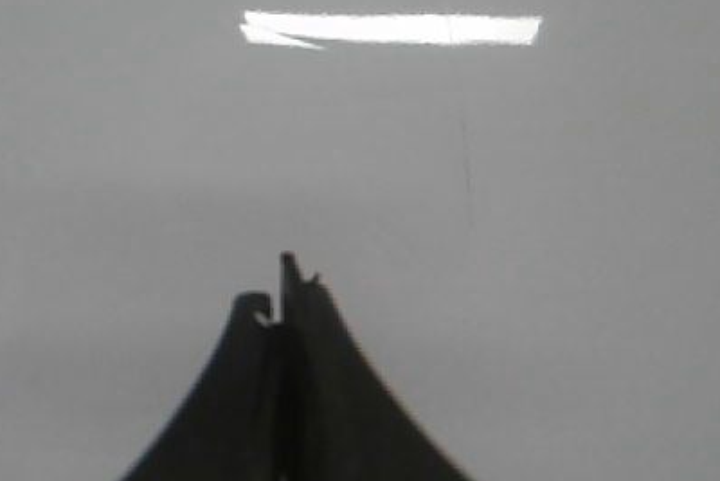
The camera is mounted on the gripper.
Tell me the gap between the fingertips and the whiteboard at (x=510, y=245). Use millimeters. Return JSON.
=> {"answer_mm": 244}
